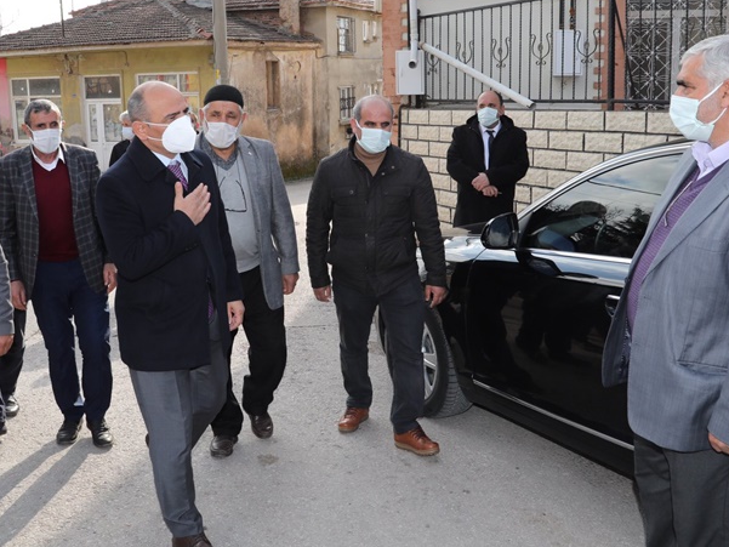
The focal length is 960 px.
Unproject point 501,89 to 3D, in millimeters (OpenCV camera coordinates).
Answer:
(1403, -1894, 10023)

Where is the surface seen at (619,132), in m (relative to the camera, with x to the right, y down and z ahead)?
(2.22, -1.23, 8.56)

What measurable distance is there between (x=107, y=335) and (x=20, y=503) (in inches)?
47.2

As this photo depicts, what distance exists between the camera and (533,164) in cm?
973

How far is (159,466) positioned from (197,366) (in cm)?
44

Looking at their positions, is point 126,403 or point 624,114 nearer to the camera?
point 126,403

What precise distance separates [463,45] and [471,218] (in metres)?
4.20

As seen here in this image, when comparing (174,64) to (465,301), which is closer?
(465,301)

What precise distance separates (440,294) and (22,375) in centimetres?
338

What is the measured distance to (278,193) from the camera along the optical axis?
17.1 ft

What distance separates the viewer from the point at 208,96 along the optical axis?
501 cm

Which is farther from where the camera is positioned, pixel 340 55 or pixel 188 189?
pixel 340 55

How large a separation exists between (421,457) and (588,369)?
51.9 inches

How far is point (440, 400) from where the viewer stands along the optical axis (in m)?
5.51

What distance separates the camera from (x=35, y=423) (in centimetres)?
572

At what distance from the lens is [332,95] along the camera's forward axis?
33.6m

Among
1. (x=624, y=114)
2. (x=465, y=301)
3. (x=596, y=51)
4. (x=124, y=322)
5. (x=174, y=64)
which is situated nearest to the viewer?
(x=124, y=322)

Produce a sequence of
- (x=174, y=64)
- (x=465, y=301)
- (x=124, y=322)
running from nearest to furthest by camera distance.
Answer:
(x=124, y=322)
(x=465, y=301)
(x=174, y=64)

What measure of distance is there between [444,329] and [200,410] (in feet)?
5.20

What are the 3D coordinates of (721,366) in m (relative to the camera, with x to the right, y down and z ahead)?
(1.01, 0.27, 2.80)

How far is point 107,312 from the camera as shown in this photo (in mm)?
5469

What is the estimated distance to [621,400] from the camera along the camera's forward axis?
3915 mm

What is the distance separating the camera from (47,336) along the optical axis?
5.37 meters
